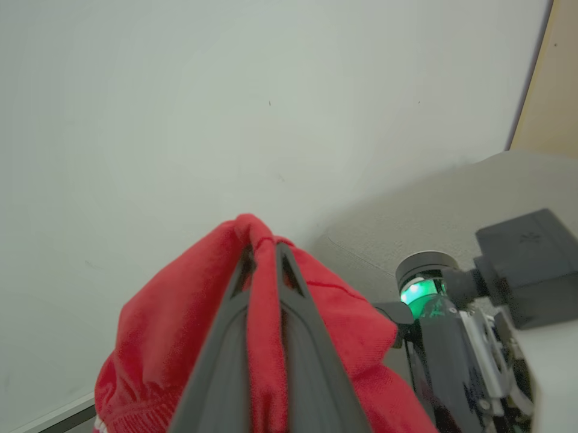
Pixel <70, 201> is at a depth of 44 centimeters.
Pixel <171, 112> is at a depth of 50 centimeters.
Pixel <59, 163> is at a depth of 41 centimeters.
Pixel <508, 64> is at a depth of 123 centimeters.
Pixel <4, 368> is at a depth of 44 centimeters.
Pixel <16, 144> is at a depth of 37 centimeters.
